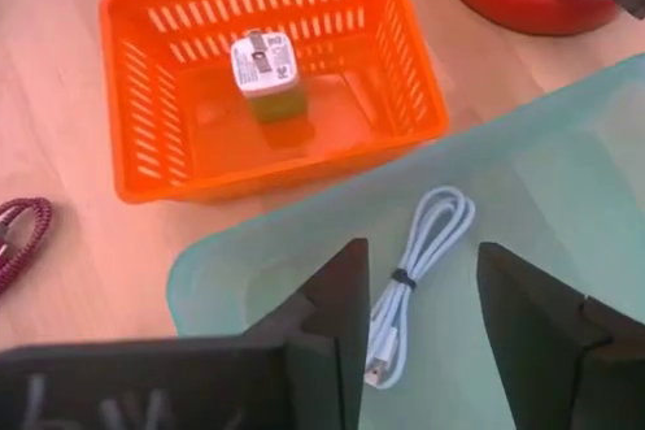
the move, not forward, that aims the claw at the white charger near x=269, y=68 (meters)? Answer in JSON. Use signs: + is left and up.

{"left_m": 0.073, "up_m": 0.040}

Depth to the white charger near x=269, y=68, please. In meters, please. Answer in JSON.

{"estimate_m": 0.226}

